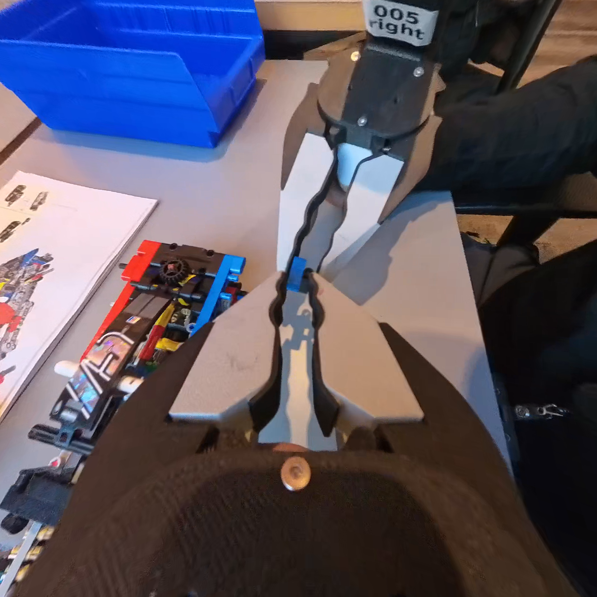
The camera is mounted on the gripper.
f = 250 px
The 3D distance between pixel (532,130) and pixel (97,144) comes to 52 cm.
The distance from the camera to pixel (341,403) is 7 cm.
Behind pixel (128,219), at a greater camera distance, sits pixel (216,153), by 5 cm.
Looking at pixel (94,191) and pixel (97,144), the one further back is pixel (97,144).
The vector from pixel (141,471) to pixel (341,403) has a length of 5 cm.
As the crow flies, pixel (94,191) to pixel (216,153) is 15 cm.
